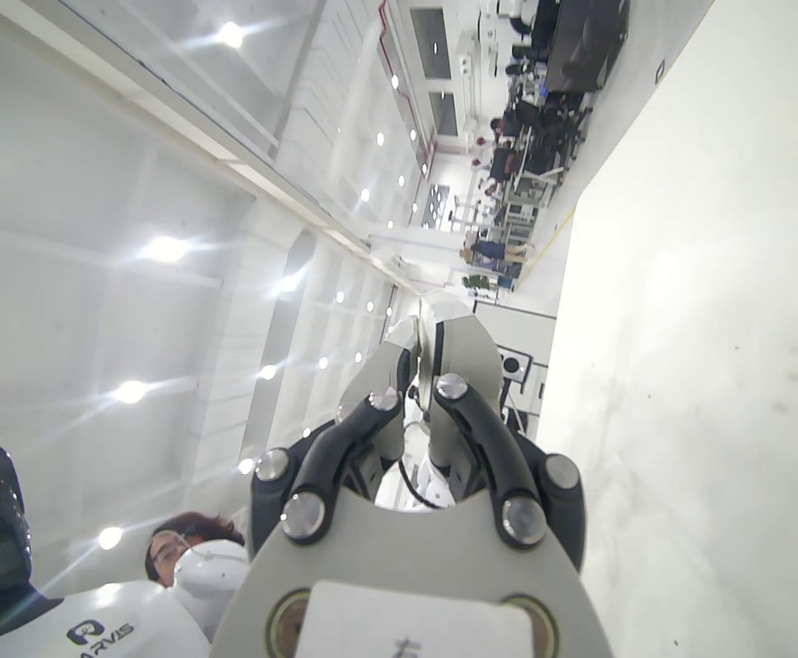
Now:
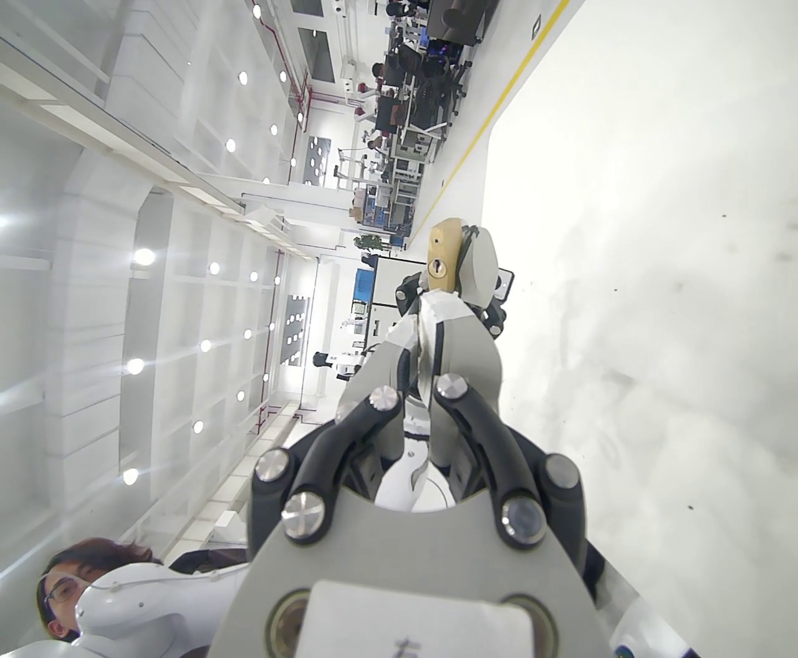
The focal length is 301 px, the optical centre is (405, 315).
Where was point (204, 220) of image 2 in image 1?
[337, 256]
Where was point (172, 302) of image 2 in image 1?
[302, 323]
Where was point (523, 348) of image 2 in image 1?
[578, 431]
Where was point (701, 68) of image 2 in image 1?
[727, 191]
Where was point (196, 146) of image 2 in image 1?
[337, 197]
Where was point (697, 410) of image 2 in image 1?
[682, 542]
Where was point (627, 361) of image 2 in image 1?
[644, 474]
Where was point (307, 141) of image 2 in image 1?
[428, 189]
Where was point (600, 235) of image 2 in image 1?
[642, 337]
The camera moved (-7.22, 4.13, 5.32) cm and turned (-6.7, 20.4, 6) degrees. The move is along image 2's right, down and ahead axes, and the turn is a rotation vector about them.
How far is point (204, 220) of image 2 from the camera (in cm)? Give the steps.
Same point in image 1: (337, 256)
Lens distortion: too large to triangulate
Depth ≈ 393.8 cm
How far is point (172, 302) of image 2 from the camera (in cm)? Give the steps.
Same point in image 1: (302, 323)
Lens distortion: too large to triangulate
Depth ≈ 359.7 cm
